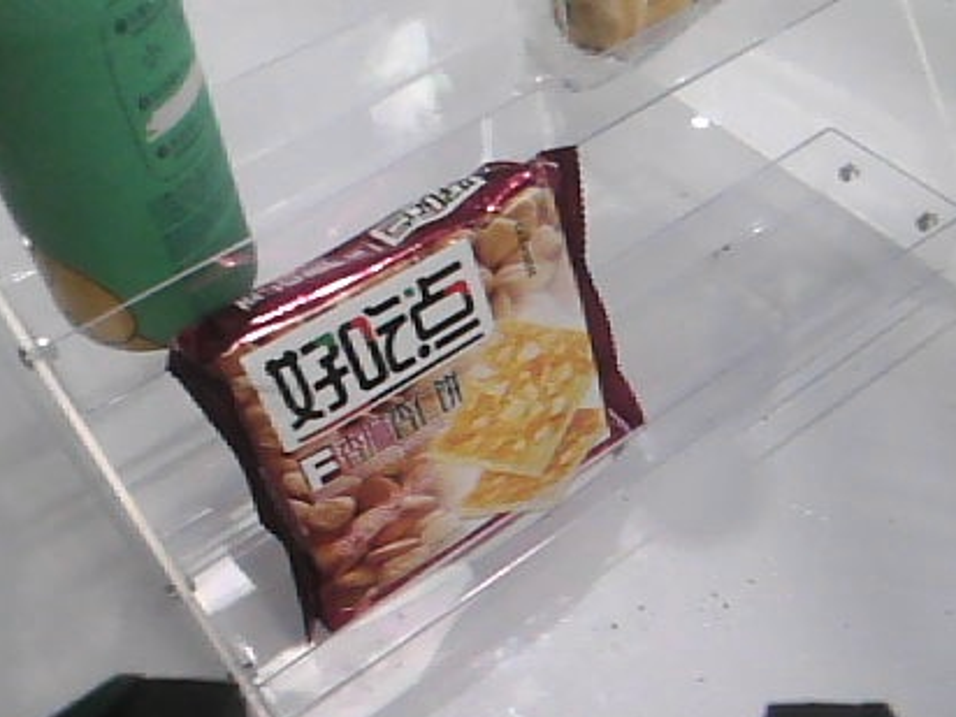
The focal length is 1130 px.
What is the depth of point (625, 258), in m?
0.523
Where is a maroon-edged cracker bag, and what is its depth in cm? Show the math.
Location: (414, 384)
Opposite edges: (250, 486), (596, 292)
Apparent size = sqrt((596 - 250)**2 + (486 - 292)**2) = 397 px
True size ~ 13.9 cm
Depth = focal length * true size / apparent size = 1130 * 13.9 / 397 = 39.6 cm
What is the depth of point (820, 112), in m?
0.575
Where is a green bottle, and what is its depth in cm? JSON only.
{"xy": [89, 154], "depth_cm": 30.5}
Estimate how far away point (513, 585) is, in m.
0.424
